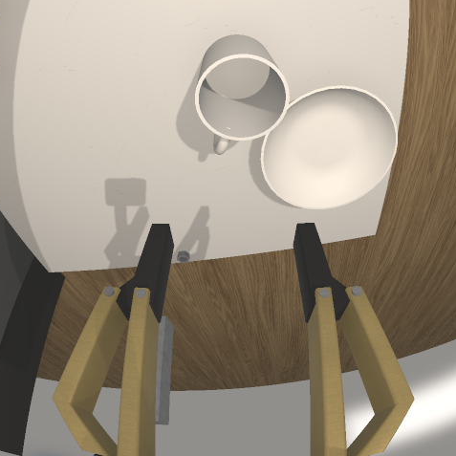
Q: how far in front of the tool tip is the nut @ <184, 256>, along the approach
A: ~19.9 cm
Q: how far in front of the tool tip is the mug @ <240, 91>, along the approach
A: ~20.7 cm
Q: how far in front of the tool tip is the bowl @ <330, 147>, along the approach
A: ~21.3 cm
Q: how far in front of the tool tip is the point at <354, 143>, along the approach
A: ~21.4 cm
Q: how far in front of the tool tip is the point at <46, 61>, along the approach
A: ~19.9 cm
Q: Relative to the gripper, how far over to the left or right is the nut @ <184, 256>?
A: Left by 8.5 cm
